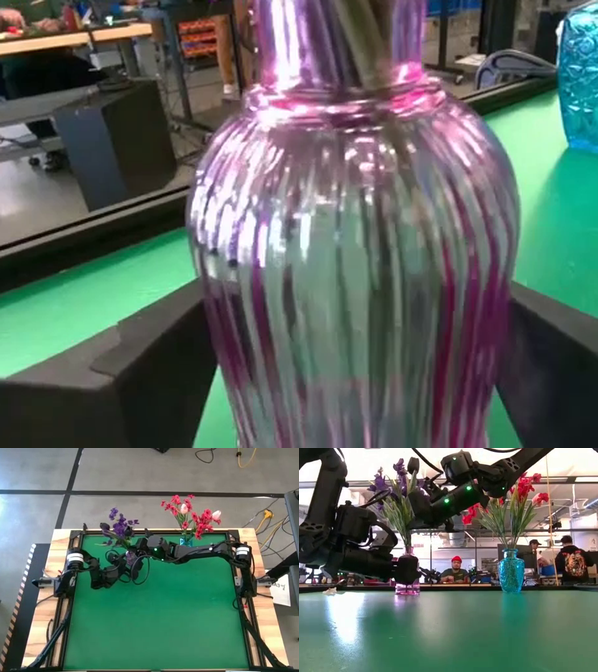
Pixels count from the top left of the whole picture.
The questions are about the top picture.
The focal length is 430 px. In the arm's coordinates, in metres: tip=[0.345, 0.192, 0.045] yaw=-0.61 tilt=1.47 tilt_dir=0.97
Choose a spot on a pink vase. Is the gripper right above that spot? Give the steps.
Pink vase: at (353, 277)
Where the gripper would land: (350, 434)
Gap right in the image ~ -0.001 m
Gap up in the image ~ -0.033 m, ignoring height (the point only appears above the landing spot because of the viewpoint)
Image right, in the arm's axes = (cos(yaw), sin(yaw)) = (cos(-0.61), sin(-0.61)) = (0.820, -0.573)
Image up, in the arm's axes = (-sin(yaw), cos(yaw)) = (0.573, 0.820)
Move = gap right * image right + gap up * image up = -0.001 * (0.820, -0.573) + (-0.033) * (0.573, 0.820) = (-0.020, -0.026) m
Goal = tip + move = (0.345, 0.192) + (-0.020, -0.026) = (0.325, 0.166) m
Distance to move = sqrt((-0.020)**2 + (-0.026)**2) = 0.033 m
Lined up (within 0.02 m)? 0.033 >= 0.02, so no
